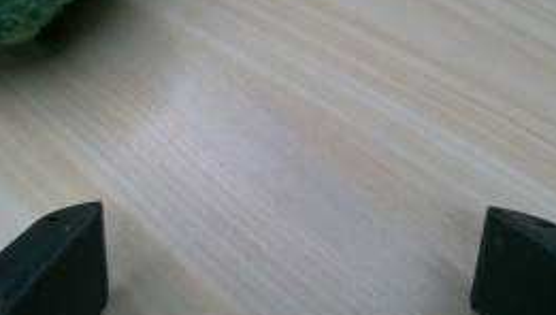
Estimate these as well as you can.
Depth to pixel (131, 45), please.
14.0 cm.
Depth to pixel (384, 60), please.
14.2 cm.
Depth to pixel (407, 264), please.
10.8 cm.
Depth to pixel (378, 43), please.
14.6 cm.
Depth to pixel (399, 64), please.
14.2 cm.
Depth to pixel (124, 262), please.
10.4 cm.
